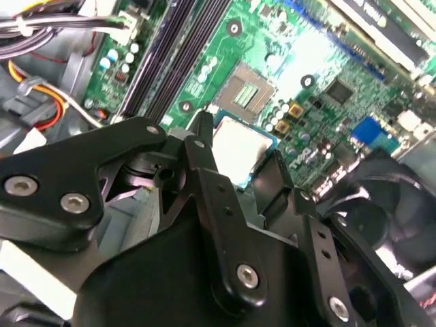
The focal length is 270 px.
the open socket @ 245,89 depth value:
22.8 centimetres
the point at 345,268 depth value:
10.3 centimetres
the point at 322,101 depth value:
23.6 centimetres
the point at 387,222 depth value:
17.2 centimetres
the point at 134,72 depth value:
21.8 centimetres
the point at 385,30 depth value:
14.2 centimetres
